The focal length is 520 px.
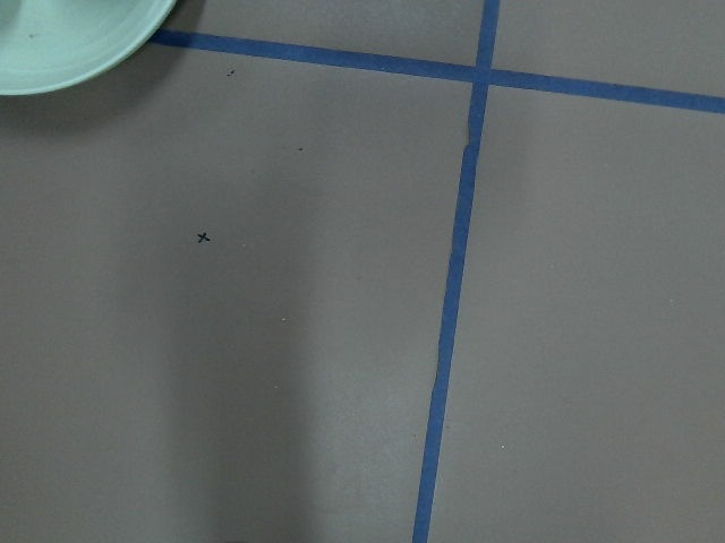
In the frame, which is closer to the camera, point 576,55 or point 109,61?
point 109,61

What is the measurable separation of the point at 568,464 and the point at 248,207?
10.74 inches

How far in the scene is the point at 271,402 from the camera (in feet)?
1.14

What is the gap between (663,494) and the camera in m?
0.35

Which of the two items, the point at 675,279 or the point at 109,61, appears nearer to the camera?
the point at 109,61

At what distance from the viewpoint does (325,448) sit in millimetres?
350

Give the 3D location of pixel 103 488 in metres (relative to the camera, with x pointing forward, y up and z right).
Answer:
(0.351, -0.147, -0.175)

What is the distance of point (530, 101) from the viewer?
0.34 metres

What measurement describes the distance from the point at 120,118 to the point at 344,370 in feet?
0.72

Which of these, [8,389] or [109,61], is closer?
[109,61]

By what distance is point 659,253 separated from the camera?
0.34m

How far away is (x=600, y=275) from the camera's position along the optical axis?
343 mm

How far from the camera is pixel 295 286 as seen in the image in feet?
1.13

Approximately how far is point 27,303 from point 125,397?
0.290 feet

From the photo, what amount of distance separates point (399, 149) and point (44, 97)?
9.05 inches

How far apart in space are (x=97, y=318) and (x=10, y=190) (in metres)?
0.10

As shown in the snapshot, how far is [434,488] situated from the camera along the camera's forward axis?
0.35m

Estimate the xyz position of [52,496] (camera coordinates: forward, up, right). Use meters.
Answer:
(0.351, -0.153, -0.210)

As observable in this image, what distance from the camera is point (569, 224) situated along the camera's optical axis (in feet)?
1.12

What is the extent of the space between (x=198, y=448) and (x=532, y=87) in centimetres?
32.2

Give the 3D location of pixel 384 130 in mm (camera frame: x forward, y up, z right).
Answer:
(337, 90, 13)
